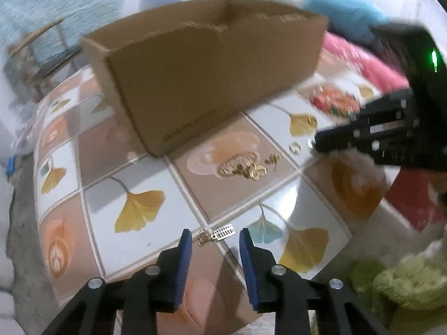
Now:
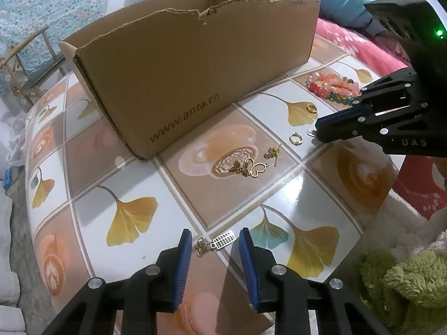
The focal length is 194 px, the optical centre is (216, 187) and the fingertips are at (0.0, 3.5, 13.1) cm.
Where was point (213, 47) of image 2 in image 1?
[227, 60]
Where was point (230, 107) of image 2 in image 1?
[238, 115]
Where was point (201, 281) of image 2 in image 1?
[200, 269]
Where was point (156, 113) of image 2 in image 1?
[171, 115]
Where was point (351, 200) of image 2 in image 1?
[342, 207]
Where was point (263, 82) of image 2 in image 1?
[271, 93]
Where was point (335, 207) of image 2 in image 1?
[327, 212]
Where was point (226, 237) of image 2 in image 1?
[226, 230]
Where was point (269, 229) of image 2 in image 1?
[265, 226]
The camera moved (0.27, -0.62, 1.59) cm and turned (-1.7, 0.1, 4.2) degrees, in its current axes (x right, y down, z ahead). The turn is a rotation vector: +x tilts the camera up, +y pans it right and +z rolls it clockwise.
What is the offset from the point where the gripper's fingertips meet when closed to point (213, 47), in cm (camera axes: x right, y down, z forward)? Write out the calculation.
Match in image 1: (227, 60)
Lens distortion: too large to triangulate
Depth by eye ≈ 11.9 cm
Right of the camera ≈ -0.2 cm
Down from the camera ≈ -10.6 cm
From the fingertips = (right, down, depth) − fingertips = (-0.2, -10.6, 11.9) − (0.0, 3.5, 13.1) = (-0.2, -14.1, -1.2) cm
Would the fingertips close on that exact spot? no
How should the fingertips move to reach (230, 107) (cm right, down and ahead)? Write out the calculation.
Match in image 1: (238, 115)
Lens distortion: small
With the camera's turn undone = (238, 115) rotated by (1.7, -0.1, -4.2) degrees = (232, 107)
Shift in x = 232 − 230 = 2 px, too small to triangulate
Depth by eye ≈ 18.8 cm
Right of the camera ≈ 1.5 cm
Down from the camera ≈ -8.3 cm
From the fingertips = (right, down, depth) − fingertips = (1.5, -8.3, 18.8) − (0.0, 3.5, 13.1) = (1.5, -11.8, 5.7) cm
Would the fingertips close on that exact spot? no
